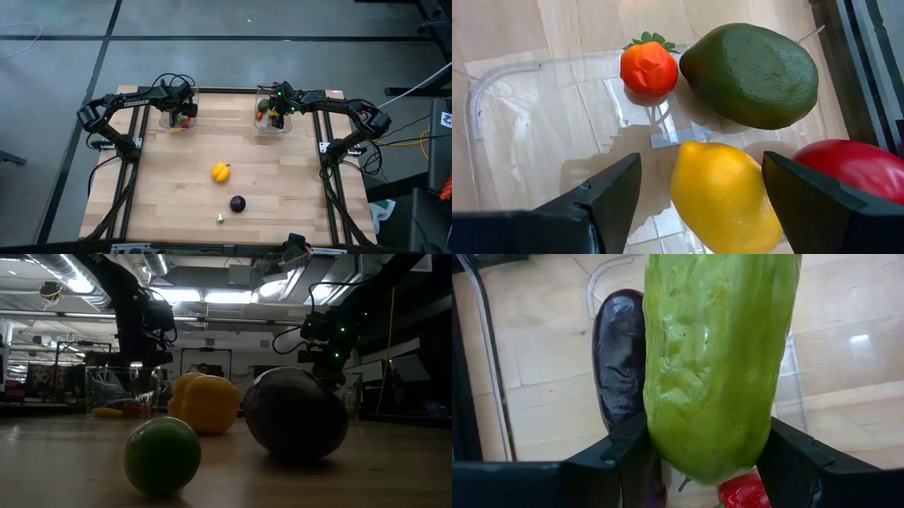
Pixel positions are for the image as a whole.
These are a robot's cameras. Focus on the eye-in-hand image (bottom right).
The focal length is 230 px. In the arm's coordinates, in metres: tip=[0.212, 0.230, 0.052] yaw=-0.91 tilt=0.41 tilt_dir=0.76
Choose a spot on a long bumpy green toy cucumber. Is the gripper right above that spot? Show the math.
Long bumpy green toy cucumber: at (717, 360)
Where the gripper would land: (701, 423)
Error right in the image ≈ 0.003 m
Error up in the image ≈ 0.024 m
Image right, in the arm's axes = (cos(yaw), sin(yaw)) = (cos(-0.91), sin(-0.91)) = (0.614, -0.790)
Image up, in the arm's axes = (-sin(yaw), cos(yaw)) = (0.790, 0.614)
Move = error right × image right + error up × image up = 0.003 × (0.614, -0.790) + 0.024 × (0.790, 0.614) = (0.021, 0.012) m
Goal = tip + move = (0.212, 0.230) + (0.021, 0.012) = (0.233, 0.242) m
Distance to move = √(0.021² + 0.012²) = 0.024 m
Lined up (within 0.02 m)? 0.024 ≥ 0.02, so no
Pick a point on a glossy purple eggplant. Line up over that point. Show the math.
Glossy purple eggplant: at (620, 356)
Where the gripper would land: (701, 423)
Error right in the image ≈ -0.047 m
Error up in the image ≈ 0.038 m
Image right, in the arm's axes = (cos(yaw), sin(yaw)) = (cos(-0.91), sin(-0.91)) = (0.614, -0.790)
Image up, in the arm's axes = (-sin(yaw), cos(yaw)) = (0.790, 0.614)
Move = error right × image right + error up × image up = -0.047 × (0.614, -0.790) + 0.038 × (0.790, 0.614) = (0.001, 0.060) m
Goal = tip + move = (0.212, 0.230) + (0.001, 0.060) = (0.213, 0.290) m
Distance to move = √(0.001² + 0.060²) = 0.060 m
Lined up to begin with (within 0.02 m)? 0.060 ≥ 0.02, so no
